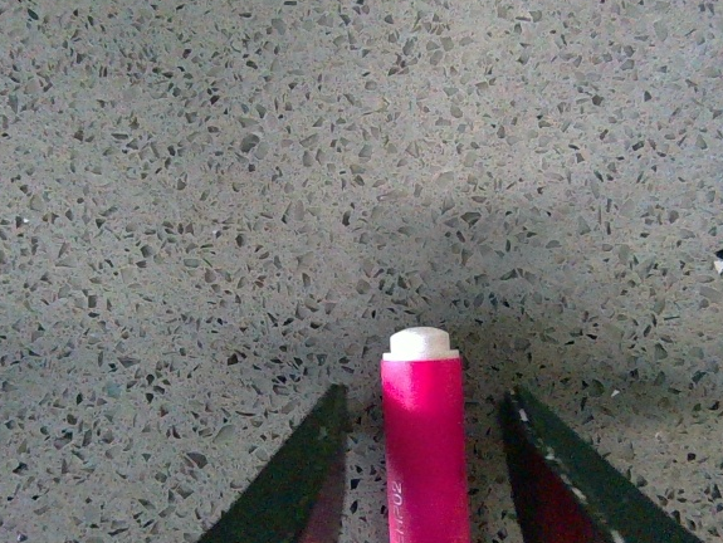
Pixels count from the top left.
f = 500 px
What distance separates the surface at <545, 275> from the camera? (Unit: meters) 0.101 meters
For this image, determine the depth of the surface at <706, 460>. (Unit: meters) 0.095 meters
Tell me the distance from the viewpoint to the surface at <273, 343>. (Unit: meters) 0.104 meters
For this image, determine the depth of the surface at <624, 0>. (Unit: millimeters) 107 millimeters
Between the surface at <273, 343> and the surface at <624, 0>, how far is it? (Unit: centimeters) 10.5 centimeters
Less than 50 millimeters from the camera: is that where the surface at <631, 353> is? No
